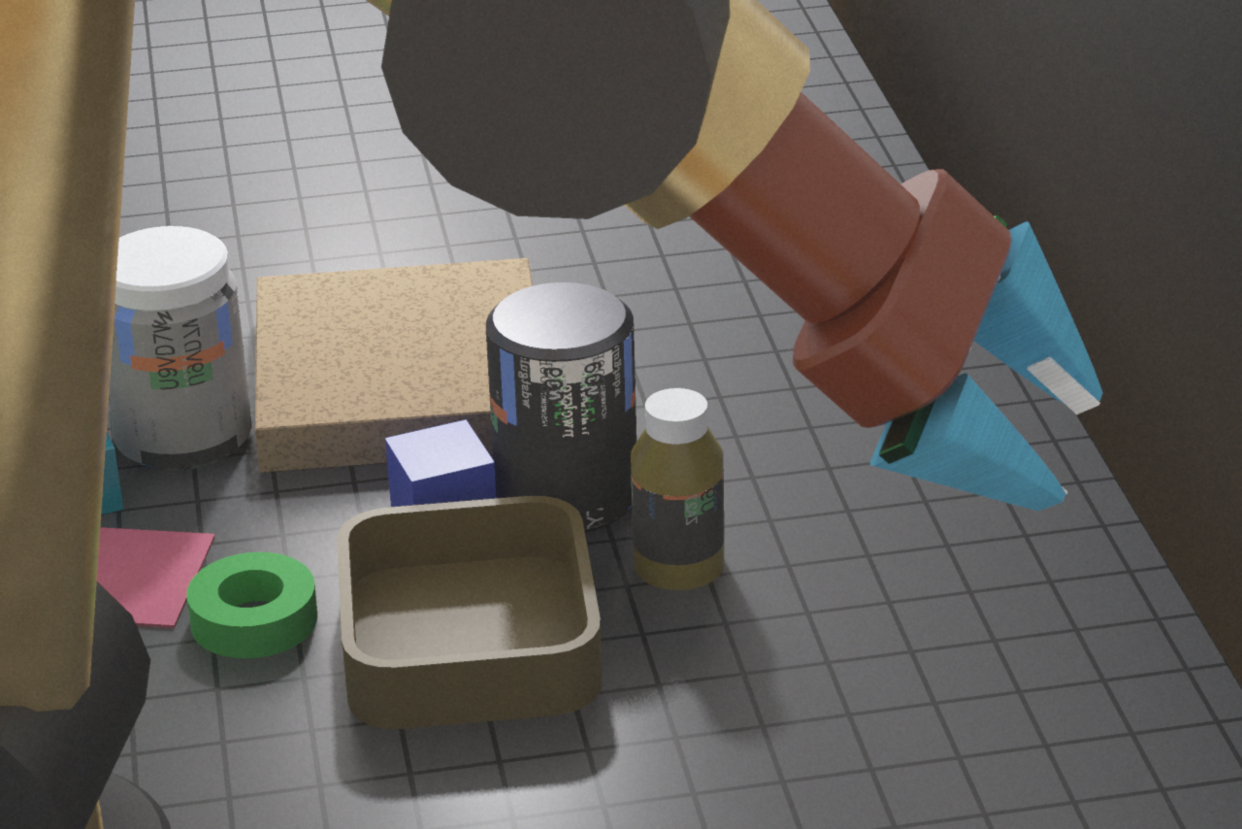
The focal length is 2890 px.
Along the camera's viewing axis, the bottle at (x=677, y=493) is 140 cm out.
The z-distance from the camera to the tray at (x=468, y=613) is 141 cm.
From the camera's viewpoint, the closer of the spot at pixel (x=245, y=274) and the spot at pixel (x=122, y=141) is the spot at pixel (x=122, y=141).
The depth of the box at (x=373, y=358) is 157 cm.
